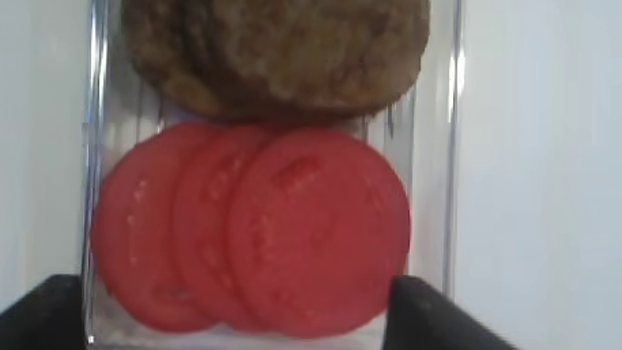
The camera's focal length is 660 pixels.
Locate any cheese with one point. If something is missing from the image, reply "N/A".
N/A
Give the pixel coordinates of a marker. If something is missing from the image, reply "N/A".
N/A
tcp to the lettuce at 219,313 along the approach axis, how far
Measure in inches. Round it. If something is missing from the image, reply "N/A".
N/A
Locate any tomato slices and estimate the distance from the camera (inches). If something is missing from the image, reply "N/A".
252,229, 10 inches
